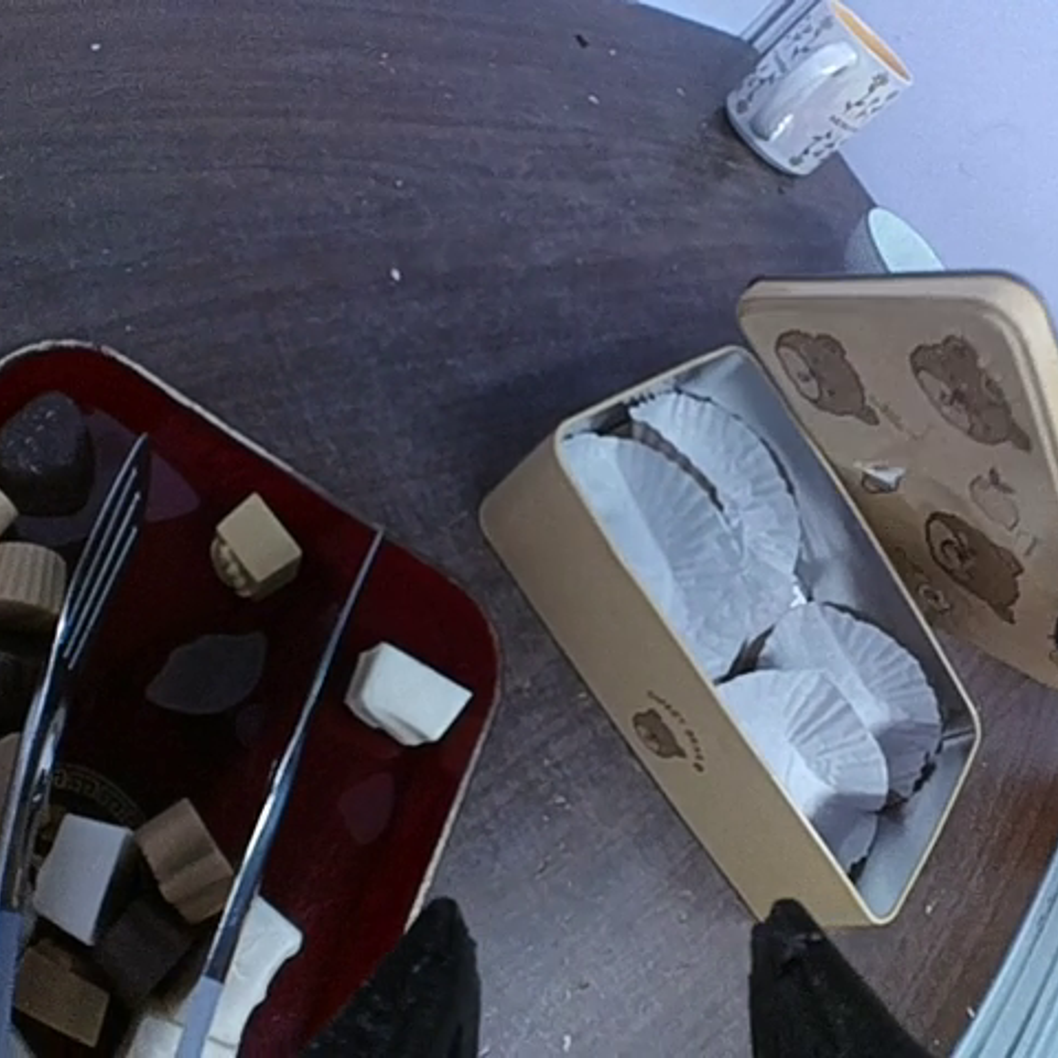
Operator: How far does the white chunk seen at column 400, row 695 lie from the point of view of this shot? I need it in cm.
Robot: 17.6 cm
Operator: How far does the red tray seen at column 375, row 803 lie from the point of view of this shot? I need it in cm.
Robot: 18.5 cm
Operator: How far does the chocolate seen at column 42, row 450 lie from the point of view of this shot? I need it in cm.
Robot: 14.8 cm
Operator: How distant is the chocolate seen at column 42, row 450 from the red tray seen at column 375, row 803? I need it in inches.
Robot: 5.0 in
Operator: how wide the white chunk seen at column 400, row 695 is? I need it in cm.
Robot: 2.7 cm
